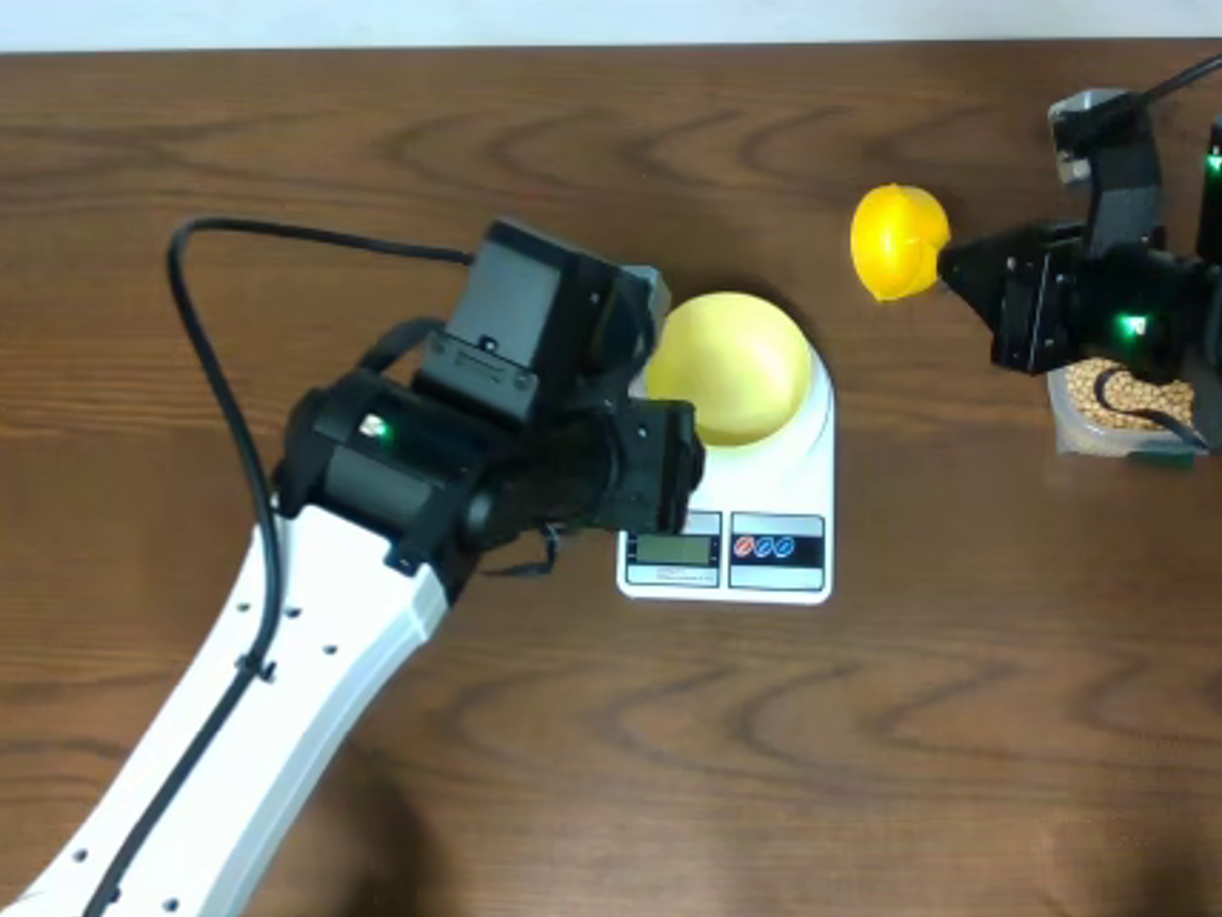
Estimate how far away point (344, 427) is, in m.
0.47
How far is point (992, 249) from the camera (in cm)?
69.5
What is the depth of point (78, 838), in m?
0.41
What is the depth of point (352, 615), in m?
0.44
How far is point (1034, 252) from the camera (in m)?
0.63
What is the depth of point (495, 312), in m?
0.51
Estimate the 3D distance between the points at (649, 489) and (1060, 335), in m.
0.22
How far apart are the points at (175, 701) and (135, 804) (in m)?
0.04
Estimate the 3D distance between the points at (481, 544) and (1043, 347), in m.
0.32
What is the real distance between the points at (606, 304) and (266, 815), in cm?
24.2
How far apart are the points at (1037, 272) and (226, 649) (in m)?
0.41
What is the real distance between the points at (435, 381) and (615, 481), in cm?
12.8
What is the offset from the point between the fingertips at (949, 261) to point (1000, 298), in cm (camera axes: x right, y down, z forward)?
2.3, 2.4, -2.0
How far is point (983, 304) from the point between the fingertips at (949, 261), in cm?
4.1
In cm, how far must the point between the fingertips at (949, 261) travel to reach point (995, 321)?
5.5
